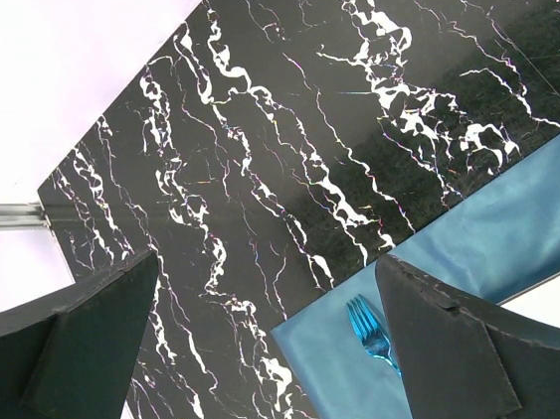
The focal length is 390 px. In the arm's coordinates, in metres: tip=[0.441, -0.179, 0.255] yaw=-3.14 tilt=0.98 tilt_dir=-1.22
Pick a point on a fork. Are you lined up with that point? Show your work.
Fork: at (370, 333)
Going straight down, the gripper lands at: (383, 244)
Error right in the image ≈ -0.011 m
Error up in the image ≈ -0.084 m
Image right, in the arm's axes = (cos(yaw), sin(yaw)) = (cos(-3.14), sin(-3.14)) = (-1.000, -0.002)
Image up, in the arm's axes = (-sin(yaw), cos(yaw)) = (0.002, -1.000)
Move = error right × image right + error up × image up = -0.011 × (-1.000, -0.002) + (-0.084) × (0.002, -1.000) = (0.011, 0.084) m
New position = tip + move = (0.441, -0.179) + (0.011, 0.084) = (0.452, -0.095) m
Length of the move = √(0.011² + 0.084²) = 0.085 m
Lined up (within 0.02 m)? 0.085 ≥ 0.02, so no
